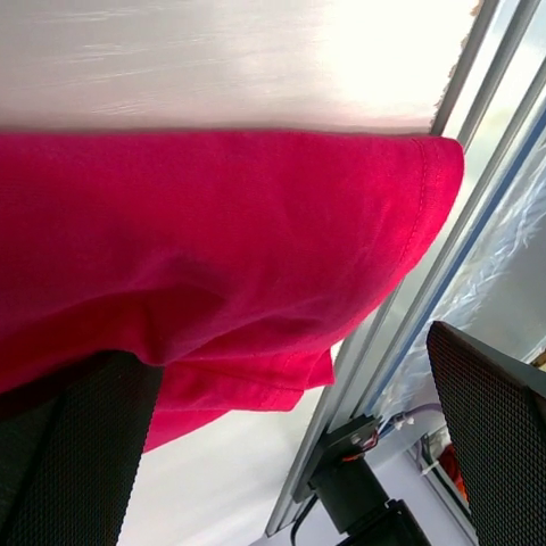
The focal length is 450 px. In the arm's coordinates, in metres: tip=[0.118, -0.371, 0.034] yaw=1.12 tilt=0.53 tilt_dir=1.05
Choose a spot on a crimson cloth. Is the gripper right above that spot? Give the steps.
Crimson cloth: at (218, 255)
Where the gripper would land: (294, 330)
Error right in the image ≈ -0.019 m
Error up in the image ≈ 0.048 m
Image right, in the arm's axes = (cos(yaw), sin(yaw)) = (cos(1.12), sin(1.12)) = (0.436, 0.900)
Image up, in the arm's axes = (-sin(yaw), cos(yaw)) = (-0.900, 0.436)
Move = error right × image right + error up × image up = -0.019 × (0.436, 0.900) + 0.048 × (-0.900, 0.436) = (-0.051, 0.004) m
Goal = tip + move = (0.118, -0.371) + (-0.051, 0.004) = (0.067, -0.367) m
Length of the move = √((-0.051)² + 0.004²) = 0.051 m
Lined up (within 0.02 m)? 0.051 ≥ 0.02, so no
